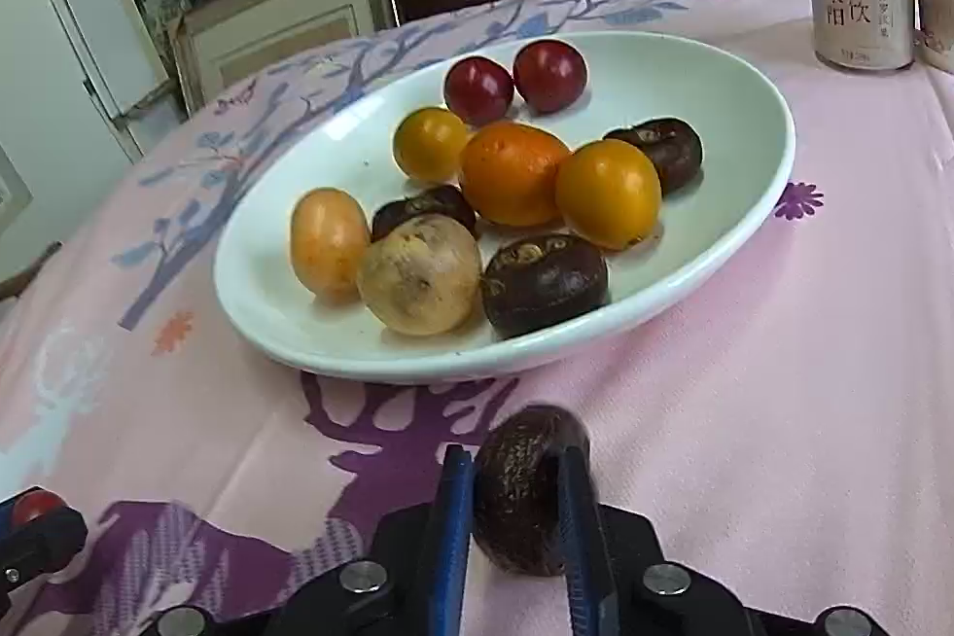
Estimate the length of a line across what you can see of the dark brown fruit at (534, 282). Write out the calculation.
Physical size: about 4.0 cm
Opposite edges: (483, 300), (604, 259)
Size in the image = sqrt((604 - 483)^2 + (300 - 259)^2) = 128 px
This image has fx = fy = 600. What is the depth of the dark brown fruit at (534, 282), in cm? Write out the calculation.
Depth = focal length * physical size / size in the image = 600 * 4.0 / 128 = 18.8 cm
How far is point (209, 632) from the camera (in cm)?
6.4
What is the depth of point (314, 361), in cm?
17.3
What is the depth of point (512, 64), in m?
0.313
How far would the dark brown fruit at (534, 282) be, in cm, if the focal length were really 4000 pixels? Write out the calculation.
Depth = focal length * physical size / size in the image = 4000 * 4.0 / 128 = 125.0 cm
